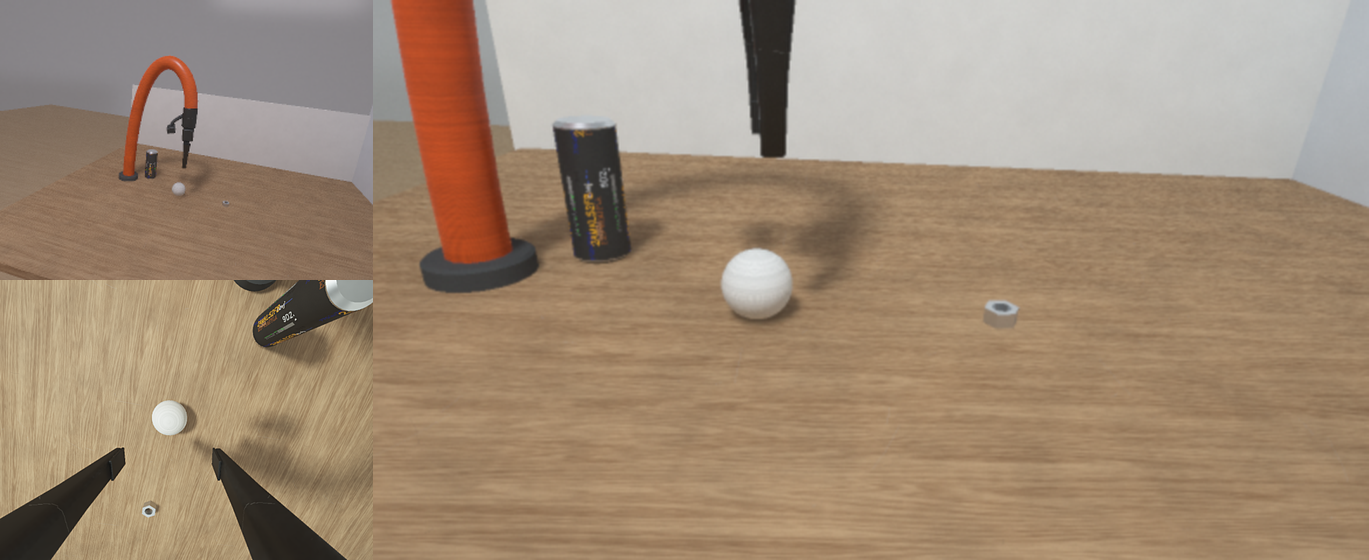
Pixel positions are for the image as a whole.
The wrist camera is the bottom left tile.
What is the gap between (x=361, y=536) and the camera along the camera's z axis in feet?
1.158

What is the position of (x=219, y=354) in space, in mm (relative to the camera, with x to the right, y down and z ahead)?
(54, -110, 250)

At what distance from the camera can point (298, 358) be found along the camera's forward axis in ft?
0.841

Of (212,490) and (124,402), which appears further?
(212,490)

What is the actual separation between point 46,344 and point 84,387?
0.083 meters

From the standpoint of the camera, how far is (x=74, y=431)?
273mm

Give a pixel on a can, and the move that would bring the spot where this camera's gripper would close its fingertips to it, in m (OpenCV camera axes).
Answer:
(310, 308), offset (0.132, -0.137, 0.000)

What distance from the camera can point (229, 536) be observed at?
1.119 ft

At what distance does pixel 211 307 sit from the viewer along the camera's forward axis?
23.4 centimetres

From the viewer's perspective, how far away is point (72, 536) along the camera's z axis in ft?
1.074

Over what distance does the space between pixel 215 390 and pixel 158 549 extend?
37.8 centimetres

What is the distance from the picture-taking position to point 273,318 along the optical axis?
187 millimetres

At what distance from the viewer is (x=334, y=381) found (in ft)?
0.876

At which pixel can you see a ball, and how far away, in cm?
(169,417), 21.6 cm

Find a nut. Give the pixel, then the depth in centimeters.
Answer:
(149, 511), 31.2 centimeters

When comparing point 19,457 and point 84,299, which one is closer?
point 84,299

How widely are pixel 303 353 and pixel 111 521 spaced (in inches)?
19.43

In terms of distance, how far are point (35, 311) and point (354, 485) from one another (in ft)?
2.200

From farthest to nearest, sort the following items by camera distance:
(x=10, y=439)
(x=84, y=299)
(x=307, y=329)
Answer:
(x=10, y=439) > (x=84, y=299) > (x=307, y=329)

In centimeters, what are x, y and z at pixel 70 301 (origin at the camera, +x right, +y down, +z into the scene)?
(-17.6, -17.9, 22.7)
